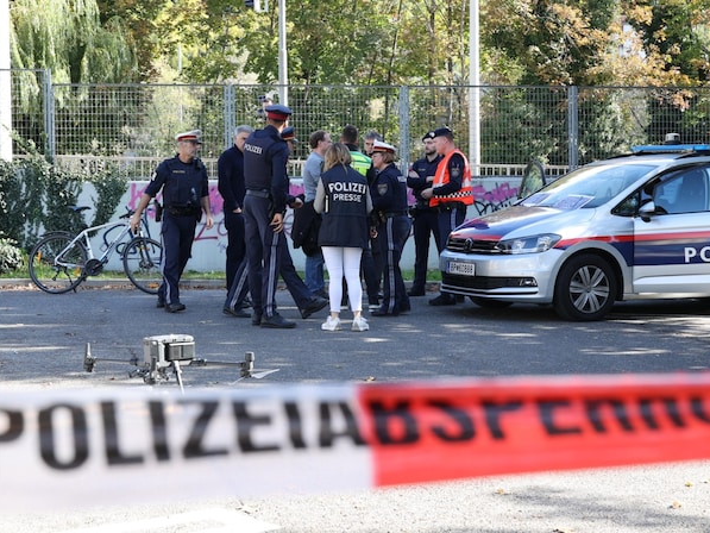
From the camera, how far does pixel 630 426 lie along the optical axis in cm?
346

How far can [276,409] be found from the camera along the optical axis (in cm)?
326

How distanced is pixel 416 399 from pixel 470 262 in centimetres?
947

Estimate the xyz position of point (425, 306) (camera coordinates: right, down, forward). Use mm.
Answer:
(753, 427, 14349)

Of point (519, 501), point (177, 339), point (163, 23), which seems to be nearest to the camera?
point (519, 501)

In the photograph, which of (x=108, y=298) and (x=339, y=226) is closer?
(x=339, y=226)

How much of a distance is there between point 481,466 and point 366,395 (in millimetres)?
364

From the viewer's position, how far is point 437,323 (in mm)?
12740

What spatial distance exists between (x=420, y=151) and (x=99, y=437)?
17617 mm

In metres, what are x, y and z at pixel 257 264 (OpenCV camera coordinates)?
(-0.90, -0.02, 12.32)

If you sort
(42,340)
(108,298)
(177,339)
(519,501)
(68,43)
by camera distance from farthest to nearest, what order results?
1. (68,43)
2. (108,298)
3. (42,340)
4. (177,339)
5. (519,501)

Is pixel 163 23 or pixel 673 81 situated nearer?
pixel 673 81

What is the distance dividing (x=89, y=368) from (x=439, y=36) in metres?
33.9

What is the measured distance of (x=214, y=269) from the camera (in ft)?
63.2

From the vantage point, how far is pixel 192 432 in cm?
314

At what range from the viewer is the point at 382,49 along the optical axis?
4034 cm

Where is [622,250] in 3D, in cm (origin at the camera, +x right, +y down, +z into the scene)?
(255, -15, 1273)

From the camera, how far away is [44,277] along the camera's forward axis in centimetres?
1571

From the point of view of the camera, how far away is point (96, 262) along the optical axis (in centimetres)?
1579

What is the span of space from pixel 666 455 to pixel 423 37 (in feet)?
122

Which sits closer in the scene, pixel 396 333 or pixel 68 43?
pixel 396 333

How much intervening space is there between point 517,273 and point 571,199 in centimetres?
119

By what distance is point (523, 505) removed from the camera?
5.75 metres
